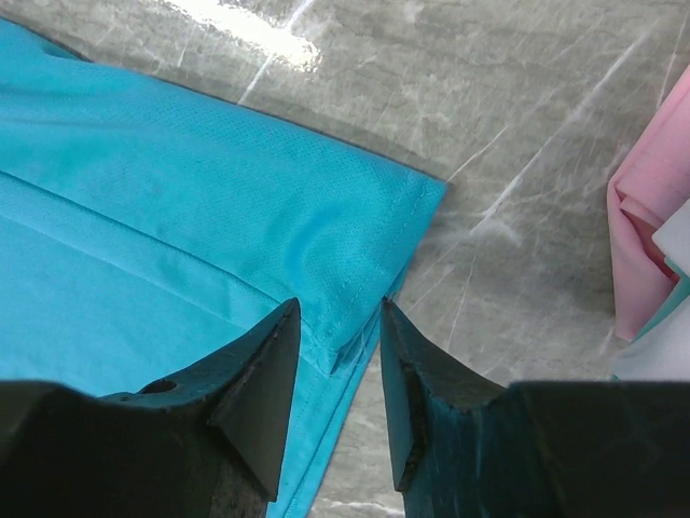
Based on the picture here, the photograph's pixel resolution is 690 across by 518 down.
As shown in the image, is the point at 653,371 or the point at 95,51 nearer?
the point at 653,371

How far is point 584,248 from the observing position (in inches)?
7.55

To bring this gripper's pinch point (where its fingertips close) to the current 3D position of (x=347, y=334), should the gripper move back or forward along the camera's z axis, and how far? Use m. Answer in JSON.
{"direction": "forward", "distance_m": 0.056}

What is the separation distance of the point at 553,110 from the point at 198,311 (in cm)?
19.6

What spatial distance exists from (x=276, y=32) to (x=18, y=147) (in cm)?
14.0

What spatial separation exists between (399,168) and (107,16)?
14.3 cm

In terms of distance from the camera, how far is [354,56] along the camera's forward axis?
0.577ft

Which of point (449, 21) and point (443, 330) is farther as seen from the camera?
point (443, 330)

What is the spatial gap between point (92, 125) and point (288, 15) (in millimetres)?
104

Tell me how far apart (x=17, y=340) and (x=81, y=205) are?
109 mm

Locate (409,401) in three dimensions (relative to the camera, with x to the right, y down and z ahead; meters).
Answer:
(0.010, 0.025, 0.073)

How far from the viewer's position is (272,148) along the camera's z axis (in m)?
0.186

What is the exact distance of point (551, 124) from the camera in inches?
6.90

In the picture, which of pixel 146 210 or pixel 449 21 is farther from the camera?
pixel 146 210

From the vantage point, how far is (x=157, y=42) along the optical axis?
0.184 metres

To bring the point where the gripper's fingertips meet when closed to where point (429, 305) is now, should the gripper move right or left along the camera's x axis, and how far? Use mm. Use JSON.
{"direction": "right", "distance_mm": 43}

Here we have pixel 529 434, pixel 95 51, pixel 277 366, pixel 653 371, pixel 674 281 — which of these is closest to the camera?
pixel 529 434

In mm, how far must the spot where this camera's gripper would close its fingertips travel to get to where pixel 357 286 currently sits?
48

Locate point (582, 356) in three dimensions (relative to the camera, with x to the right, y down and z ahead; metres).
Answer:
(0.115, 0.050, 0.211)

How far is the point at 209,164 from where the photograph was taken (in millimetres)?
194

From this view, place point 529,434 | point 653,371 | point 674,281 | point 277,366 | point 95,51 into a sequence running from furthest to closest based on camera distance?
1. point 95,51
2. point 674,281
3. point 653,371
4. point 277,366
5. point 529,434

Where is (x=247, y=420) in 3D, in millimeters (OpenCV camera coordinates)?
(-20, 31, 81)

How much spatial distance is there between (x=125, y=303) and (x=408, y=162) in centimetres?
17.1

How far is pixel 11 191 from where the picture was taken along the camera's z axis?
21.4 centimetres

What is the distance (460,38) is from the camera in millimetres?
169

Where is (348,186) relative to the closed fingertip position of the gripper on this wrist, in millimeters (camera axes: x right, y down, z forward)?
(3, -49, 36)

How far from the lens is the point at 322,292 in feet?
0.659
